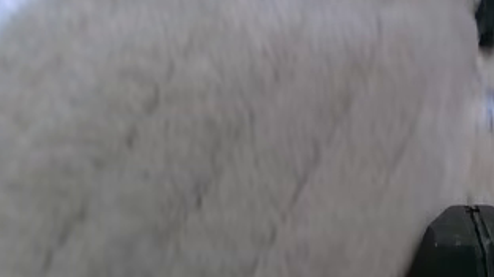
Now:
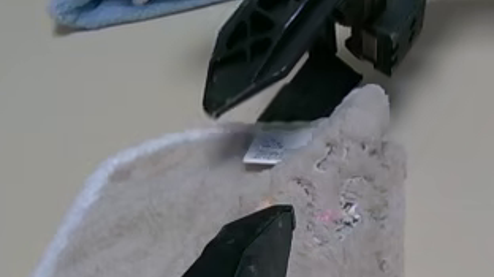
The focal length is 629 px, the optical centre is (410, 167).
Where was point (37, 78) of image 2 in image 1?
out of view
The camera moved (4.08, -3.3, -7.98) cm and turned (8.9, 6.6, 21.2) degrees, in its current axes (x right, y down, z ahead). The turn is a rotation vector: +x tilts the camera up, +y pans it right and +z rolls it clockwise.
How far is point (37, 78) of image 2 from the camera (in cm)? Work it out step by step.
In image 1: out of view, so can't triangulate
Depth by eye ≈ 38.8 cm
